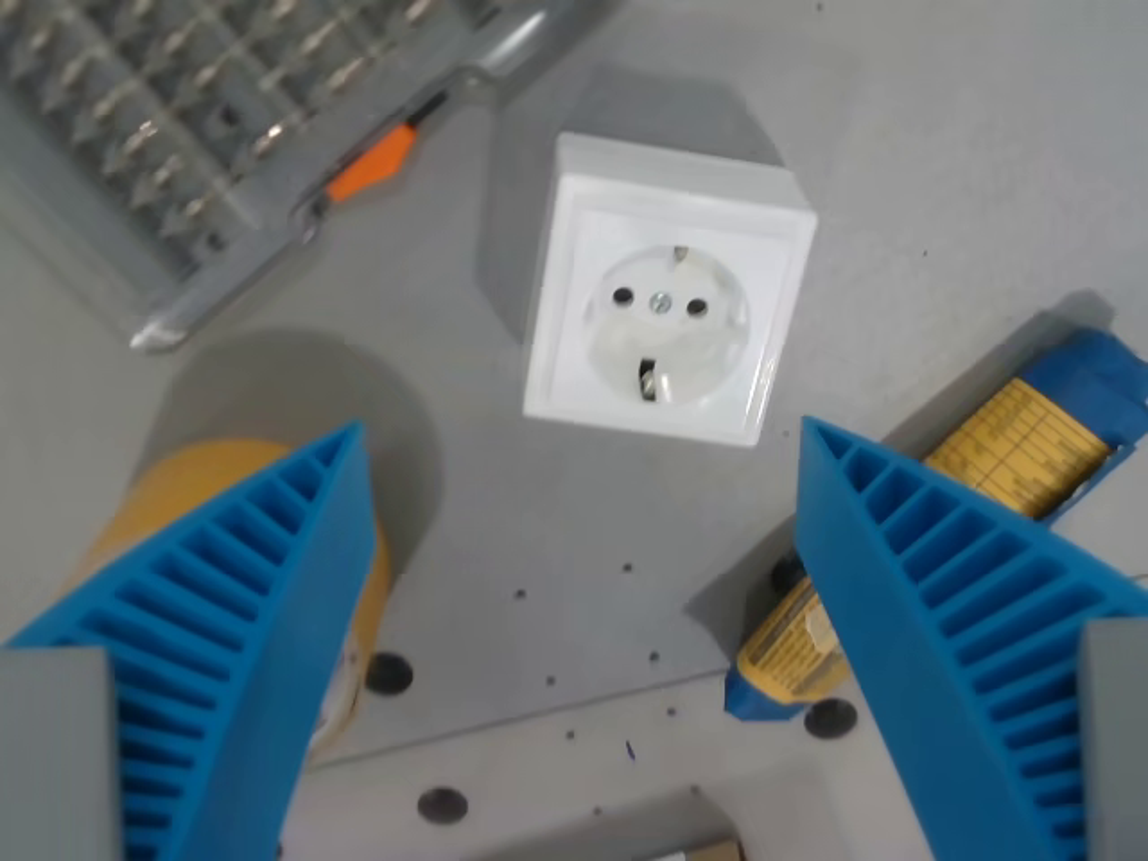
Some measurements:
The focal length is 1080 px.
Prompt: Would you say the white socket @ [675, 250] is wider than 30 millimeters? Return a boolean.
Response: true

